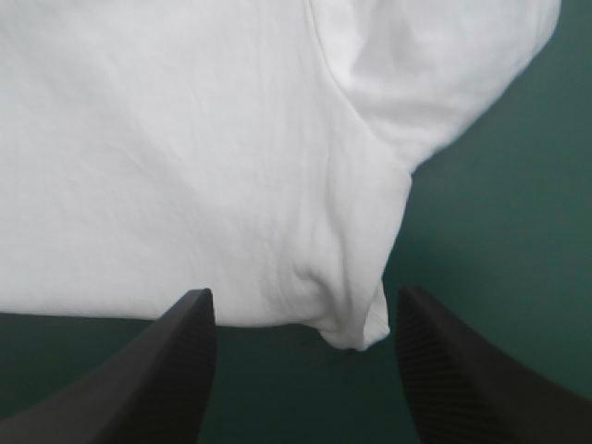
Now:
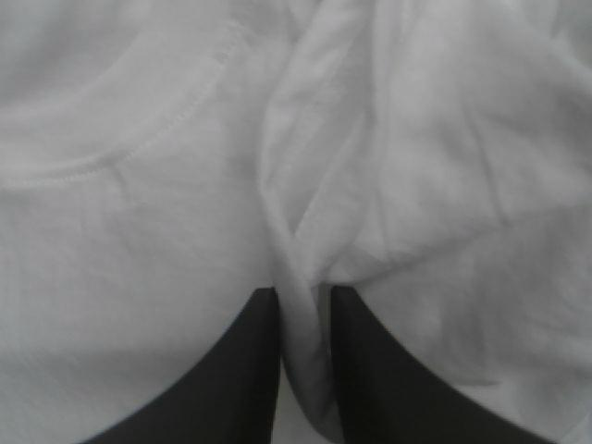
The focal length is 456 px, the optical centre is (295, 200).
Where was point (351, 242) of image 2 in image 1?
out of view
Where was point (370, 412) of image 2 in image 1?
on the gripper
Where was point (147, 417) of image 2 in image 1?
on the gripper
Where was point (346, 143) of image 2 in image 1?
out of view
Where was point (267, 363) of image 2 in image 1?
on the gripper
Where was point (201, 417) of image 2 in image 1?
on the gripper
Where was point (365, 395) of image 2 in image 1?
on the gripper
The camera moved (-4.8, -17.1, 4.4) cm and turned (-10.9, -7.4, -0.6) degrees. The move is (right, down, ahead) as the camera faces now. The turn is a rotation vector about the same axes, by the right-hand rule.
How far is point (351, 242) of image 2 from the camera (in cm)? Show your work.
Same point in image 1: out of view, so can't triangulate
Depth by eye ≈ 12.2 cm
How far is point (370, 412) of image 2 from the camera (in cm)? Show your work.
Same point in image 1: it moves with the camera, so can't triangulate
Depth by eye ≈ 6.8 cm
